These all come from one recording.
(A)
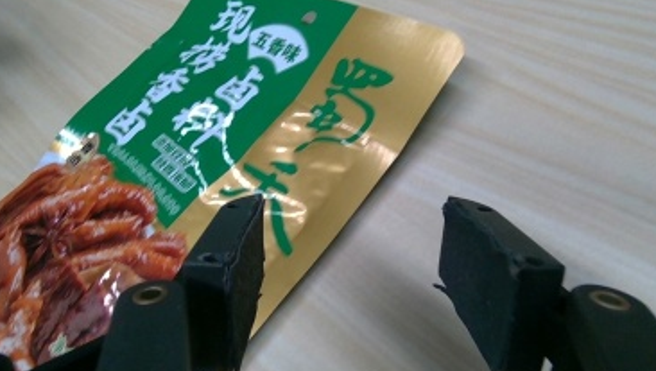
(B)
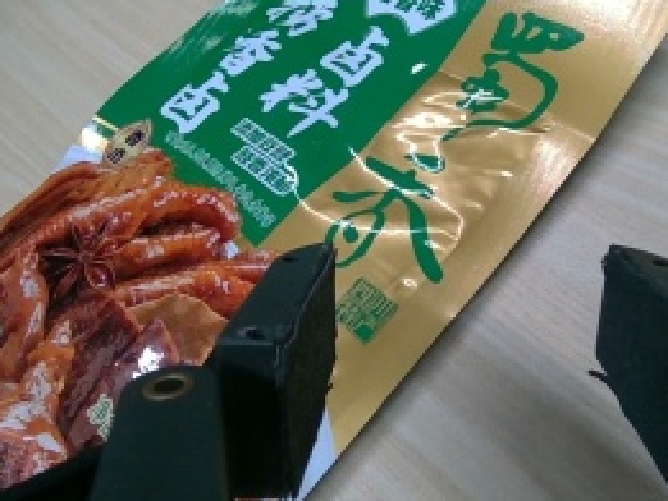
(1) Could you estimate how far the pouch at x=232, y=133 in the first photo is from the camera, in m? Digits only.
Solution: 0.177
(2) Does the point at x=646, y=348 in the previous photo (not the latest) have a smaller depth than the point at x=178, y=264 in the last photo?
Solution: yep
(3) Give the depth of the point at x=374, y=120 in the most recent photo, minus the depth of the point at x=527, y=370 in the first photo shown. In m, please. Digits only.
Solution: 0.102
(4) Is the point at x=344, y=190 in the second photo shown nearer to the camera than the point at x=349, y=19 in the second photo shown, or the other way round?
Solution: point at x=344, y=190 in the second photo shown
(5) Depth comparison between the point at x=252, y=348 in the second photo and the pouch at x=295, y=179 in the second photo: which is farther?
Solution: pouch at x=295, y=179 in the second photo
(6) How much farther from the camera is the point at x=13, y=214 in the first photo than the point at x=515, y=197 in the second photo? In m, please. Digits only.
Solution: 0.041
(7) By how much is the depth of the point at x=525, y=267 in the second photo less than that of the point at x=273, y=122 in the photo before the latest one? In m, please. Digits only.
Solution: 0.034
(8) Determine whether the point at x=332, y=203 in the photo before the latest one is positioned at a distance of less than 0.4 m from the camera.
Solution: yep
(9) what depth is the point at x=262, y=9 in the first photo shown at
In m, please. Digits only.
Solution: 0.207
